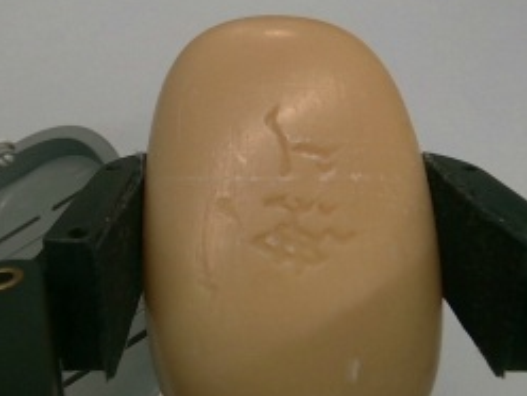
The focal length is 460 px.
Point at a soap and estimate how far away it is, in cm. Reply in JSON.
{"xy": [294, 292], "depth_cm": 7.4}
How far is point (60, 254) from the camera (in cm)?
6.7
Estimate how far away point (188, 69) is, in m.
0.093
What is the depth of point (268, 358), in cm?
7.2
